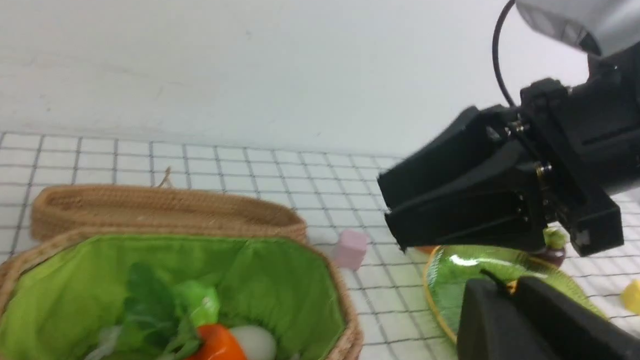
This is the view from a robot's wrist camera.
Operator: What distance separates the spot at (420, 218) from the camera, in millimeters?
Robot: 261 millimeters
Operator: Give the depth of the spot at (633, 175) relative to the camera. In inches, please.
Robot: 9.7 inches
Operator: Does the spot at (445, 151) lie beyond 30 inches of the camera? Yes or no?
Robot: No
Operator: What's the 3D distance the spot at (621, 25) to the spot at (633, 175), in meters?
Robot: 0.085 meters
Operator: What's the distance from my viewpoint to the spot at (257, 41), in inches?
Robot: 28.2 inches
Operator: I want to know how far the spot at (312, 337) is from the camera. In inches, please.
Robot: 16.6 inches
